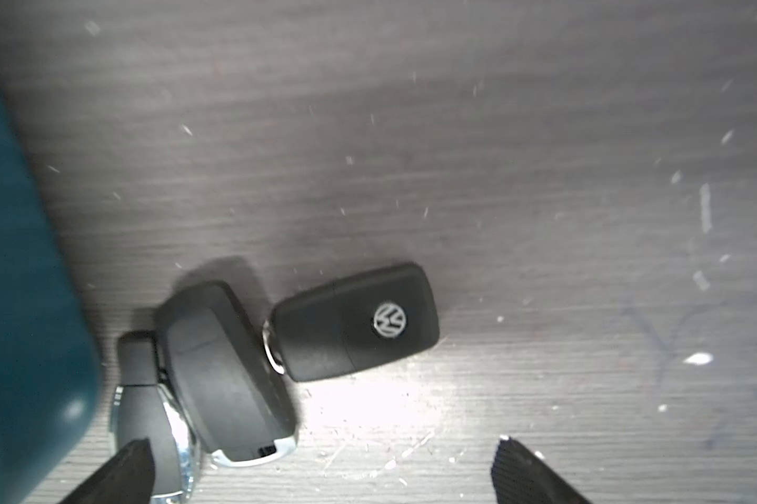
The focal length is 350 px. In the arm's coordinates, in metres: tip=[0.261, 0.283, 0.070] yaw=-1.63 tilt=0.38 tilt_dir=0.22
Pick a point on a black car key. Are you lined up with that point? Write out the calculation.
Black car key: pixel (357, 323)
Where the gripper would land: (350, 382)
Gap right in the picture ~ 0.003 m
Gap up in the picture ~ 0.023 m
Picture right, in the arm's axes = (cos(yaw), sin(yaw)) = (cos(-1.63), sin(-1.63)) = (-0.059, -0.998)
Picture up, in the arm's axes = (-sin(yaw), cos(yaw)) = (0.998, -0.059)
Move = gap right * picture right + gap up * picture up = 0.003 * (-0.059, -0.998) + 0.023 * (0.998, -0.059) = (0.023, -0.004) m
New position = tip + move = (0.261, 0.283) + (0.023, -0.004) = (0.284, 0.279) m
Length of the move = sqrt(0.023**2 + (-0.004)**2) = 0.023 m
Lined up (within 0.02 m)? 0.023 >= 0.02, so no
